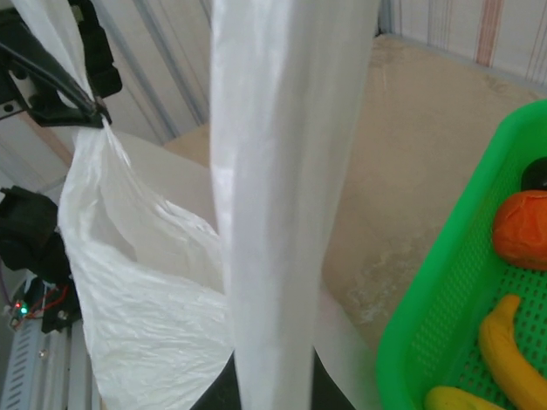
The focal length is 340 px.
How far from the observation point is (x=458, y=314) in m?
0.306

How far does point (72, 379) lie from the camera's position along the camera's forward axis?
0.409 metres

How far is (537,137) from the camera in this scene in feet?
1.180

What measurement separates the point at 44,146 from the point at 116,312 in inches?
27.09

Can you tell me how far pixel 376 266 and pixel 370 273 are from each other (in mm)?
11

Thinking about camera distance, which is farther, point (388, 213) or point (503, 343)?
point (388, 213)

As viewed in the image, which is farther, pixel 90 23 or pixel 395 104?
pixel 395 104

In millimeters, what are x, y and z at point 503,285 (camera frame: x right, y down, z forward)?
(223, 78, 331)

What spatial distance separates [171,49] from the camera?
0.700m

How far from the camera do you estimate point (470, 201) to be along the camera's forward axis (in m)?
0.299

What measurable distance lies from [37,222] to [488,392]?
530mm

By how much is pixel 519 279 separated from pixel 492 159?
120mm

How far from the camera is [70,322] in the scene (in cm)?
46.7

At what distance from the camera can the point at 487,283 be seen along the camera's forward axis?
0.336 m

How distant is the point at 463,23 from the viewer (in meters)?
0.615

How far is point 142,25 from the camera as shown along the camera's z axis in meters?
0.656

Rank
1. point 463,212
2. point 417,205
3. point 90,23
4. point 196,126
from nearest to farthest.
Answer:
point 90,23 → point 463,212 → point 417,205 → point 196,126

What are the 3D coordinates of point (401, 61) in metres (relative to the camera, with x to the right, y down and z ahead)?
(0.254, -0.284, 0.676)

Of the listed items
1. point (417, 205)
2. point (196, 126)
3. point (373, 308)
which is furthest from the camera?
point (196, 126)

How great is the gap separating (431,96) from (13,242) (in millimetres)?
654

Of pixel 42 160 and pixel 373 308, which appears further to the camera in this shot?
pixel 42 160

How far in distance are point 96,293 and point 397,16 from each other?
0.834 meters

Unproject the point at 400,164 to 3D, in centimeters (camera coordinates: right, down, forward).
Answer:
(18.1, -5.8, 48.9)
